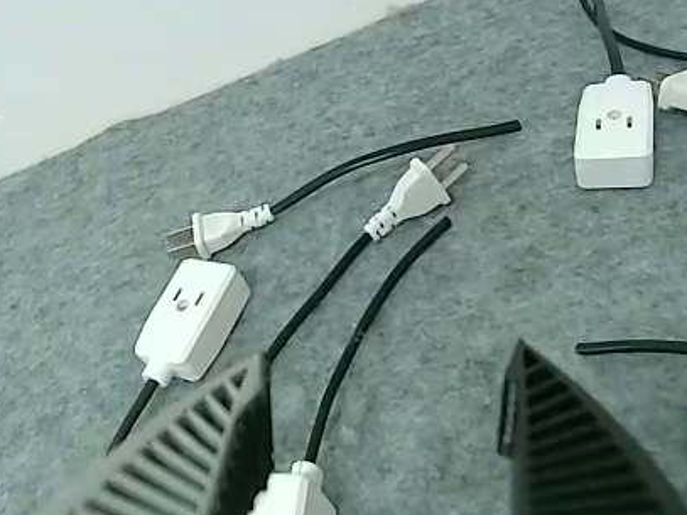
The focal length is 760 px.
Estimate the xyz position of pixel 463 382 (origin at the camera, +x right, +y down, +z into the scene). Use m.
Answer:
(0.043, 0.045, 0.275)

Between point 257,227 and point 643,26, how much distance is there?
21.9 cm

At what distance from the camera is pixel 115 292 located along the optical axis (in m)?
0.372

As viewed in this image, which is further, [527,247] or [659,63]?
[659,63]

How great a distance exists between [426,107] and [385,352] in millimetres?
154

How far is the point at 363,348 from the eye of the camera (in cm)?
30.0

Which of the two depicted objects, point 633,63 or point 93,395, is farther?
point 633,63

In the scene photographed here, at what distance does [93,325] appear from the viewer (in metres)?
0.361

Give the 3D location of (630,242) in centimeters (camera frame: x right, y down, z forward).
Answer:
(11.1, -0.6, 29.4)

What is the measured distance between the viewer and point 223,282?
12.73 inches

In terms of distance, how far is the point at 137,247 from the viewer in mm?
391

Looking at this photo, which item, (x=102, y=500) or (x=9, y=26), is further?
(x=9, y=26)

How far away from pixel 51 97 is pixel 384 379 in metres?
0.291

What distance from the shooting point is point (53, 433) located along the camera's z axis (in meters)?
0.323

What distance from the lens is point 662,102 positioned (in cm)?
32.7

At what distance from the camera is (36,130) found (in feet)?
1.536

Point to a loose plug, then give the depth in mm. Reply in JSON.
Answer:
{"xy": [213, 233], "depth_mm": 362}

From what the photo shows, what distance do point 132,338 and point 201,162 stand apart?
120mm
